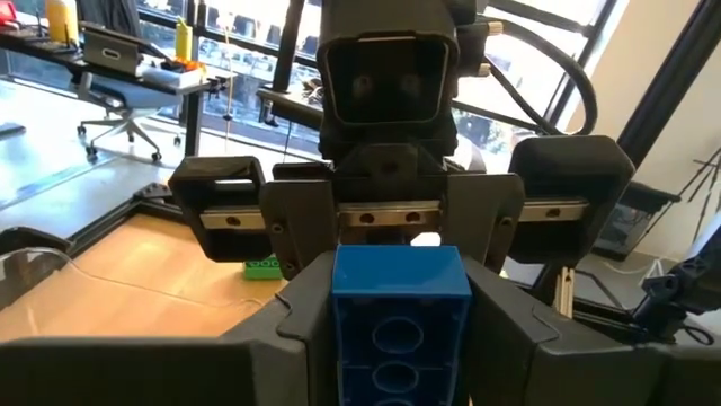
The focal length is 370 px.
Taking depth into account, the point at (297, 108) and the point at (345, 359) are 1.01 m apart.
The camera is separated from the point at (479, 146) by 3.42 m.
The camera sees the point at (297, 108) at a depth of 1.03 m.
